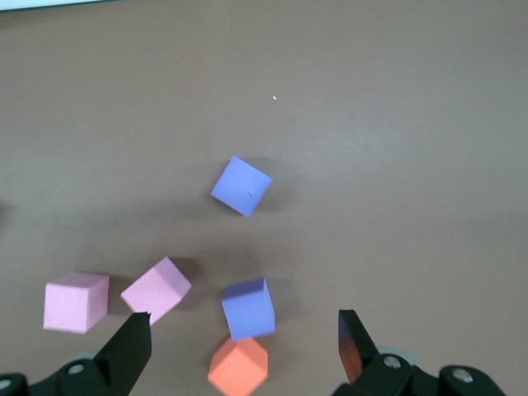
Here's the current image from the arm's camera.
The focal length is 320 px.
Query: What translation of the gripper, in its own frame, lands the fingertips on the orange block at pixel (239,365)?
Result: left by 2.3 cm, down by 20.1 cm, forward by 25.4 cm
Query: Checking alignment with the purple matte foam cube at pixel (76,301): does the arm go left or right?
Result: left
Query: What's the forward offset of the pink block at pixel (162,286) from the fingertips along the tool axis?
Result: 26.3 cm
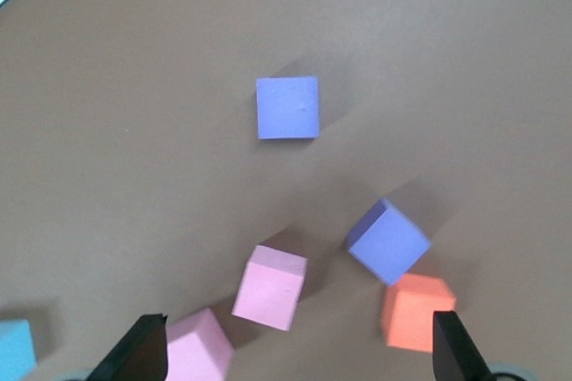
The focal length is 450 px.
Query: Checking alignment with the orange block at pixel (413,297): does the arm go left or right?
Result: right
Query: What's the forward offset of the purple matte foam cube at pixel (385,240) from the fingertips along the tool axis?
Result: 29.3 cm
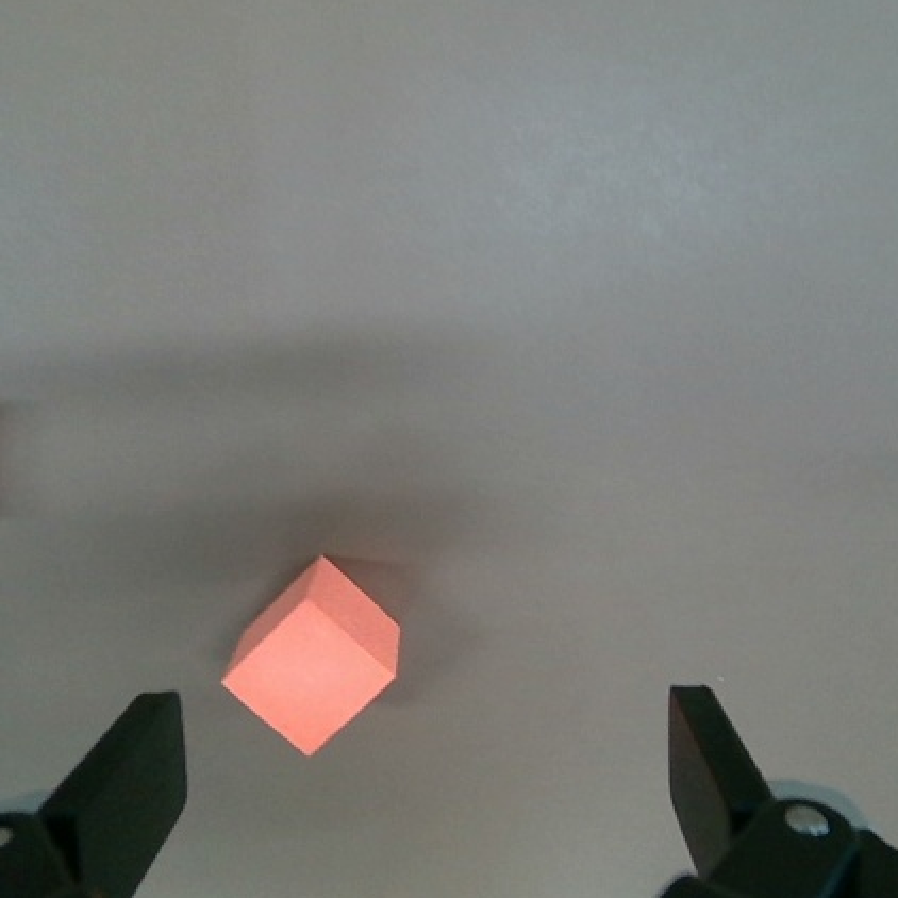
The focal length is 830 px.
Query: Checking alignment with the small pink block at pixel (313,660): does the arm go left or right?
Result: left
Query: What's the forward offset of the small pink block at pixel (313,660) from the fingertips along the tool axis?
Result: 22.4 cm
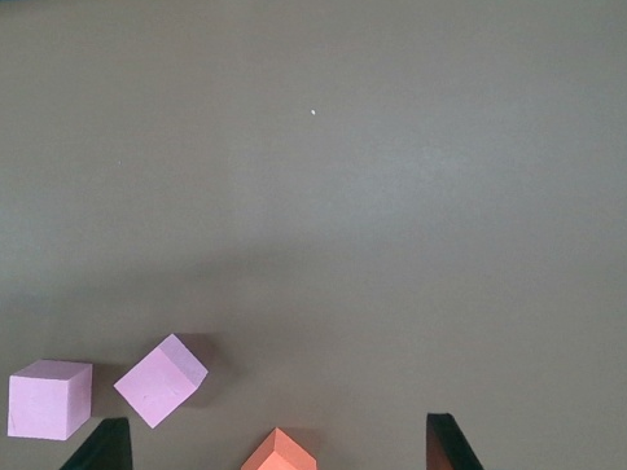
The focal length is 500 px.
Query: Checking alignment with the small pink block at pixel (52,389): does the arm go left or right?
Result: left
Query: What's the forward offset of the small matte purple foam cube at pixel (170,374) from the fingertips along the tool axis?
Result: 32.9 cm
